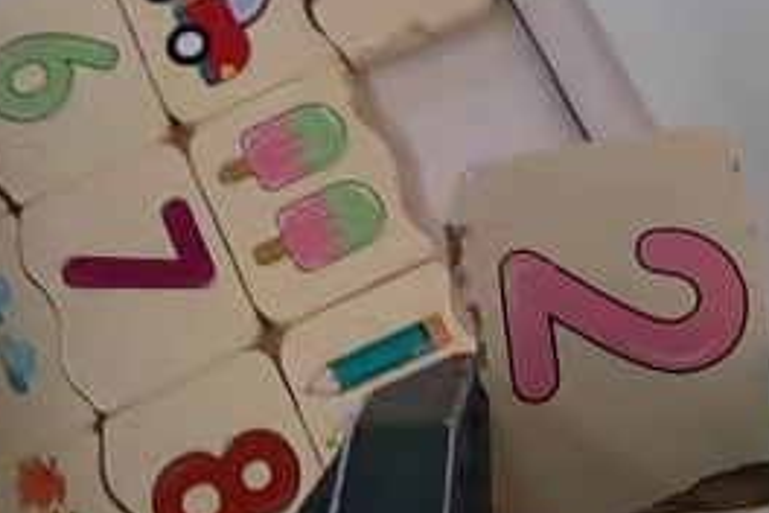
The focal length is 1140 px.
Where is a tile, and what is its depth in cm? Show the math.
Location: (126, 252)
Endpoints: (59, 312), (221, 239)
Span in the image = sqrt((221 - 59)^2 + (312 - 239)^2) = 178 px
Real span ≈ 2.6 cm
Distance from the camera = focal length * real span / span in the image = 1140 * 2.6 / 178 = 16.7 cm
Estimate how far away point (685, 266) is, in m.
0.10
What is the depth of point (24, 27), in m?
0.18
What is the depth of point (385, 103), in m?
0.17
